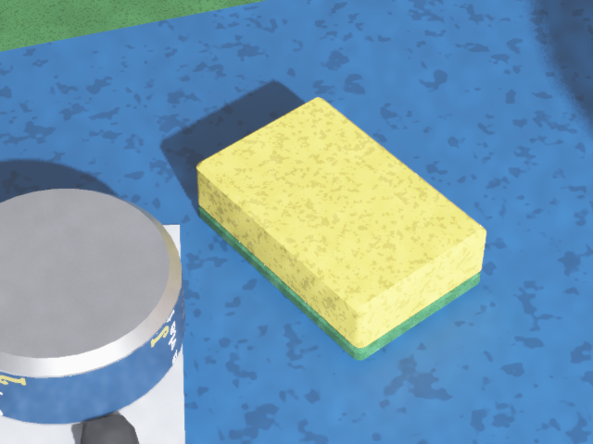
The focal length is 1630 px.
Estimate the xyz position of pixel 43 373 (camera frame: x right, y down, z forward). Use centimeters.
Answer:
(-8.2, 4.9, 52.6)

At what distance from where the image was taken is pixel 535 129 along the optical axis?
0.654 m

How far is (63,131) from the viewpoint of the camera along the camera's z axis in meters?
0.650

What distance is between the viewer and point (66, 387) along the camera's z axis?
0.530 meters

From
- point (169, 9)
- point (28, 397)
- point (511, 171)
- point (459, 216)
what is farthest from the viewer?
point (169, 9)

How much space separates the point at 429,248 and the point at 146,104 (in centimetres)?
15.2

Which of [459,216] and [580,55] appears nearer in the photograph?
[459,216]

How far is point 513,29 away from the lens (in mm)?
697

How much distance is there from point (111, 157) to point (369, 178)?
0.361 feet

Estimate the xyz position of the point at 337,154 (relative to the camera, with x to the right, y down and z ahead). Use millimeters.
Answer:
(15, -25, 602)

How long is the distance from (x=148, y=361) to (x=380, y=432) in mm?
82

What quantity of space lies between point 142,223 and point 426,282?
0.332 ft

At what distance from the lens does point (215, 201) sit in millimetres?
599

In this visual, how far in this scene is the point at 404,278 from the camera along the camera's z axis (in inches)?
22.05

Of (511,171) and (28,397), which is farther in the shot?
(511,171)

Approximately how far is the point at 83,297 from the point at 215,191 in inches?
2.98

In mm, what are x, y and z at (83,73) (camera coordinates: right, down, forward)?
(-88, -61, 675)

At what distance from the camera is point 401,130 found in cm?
65.3

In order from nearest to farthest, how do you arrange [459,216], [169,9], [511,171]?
[459,216], [511,171], [169,9]

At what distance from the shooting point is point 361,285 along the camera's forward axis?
0.558m

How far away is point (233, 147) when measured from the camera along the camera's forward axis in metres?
0.604

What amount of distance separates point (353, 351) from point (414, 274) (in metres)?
0.035

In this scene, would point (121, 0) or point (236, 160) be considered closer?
point (236, 160)
